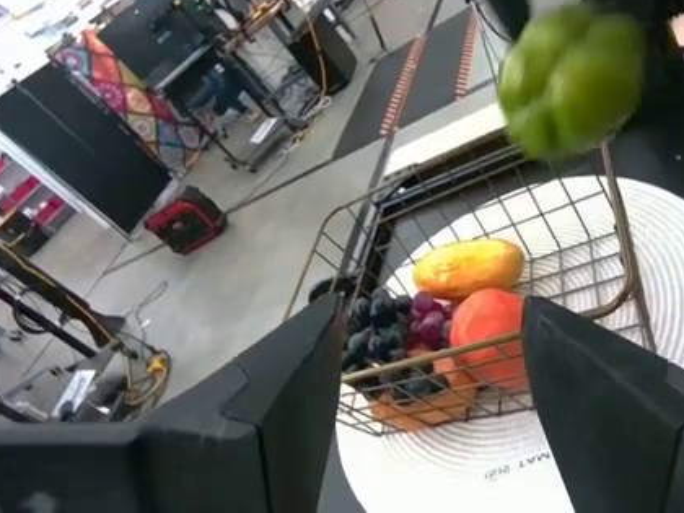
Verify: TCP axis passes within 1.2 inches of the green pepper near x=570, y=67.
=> no
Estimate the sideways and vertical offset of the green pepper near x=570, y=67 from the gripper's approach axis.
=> right: 2.4 inches, up: 1.7 inches
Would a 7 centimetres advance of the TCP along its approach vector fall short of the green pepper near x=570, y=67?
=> yes
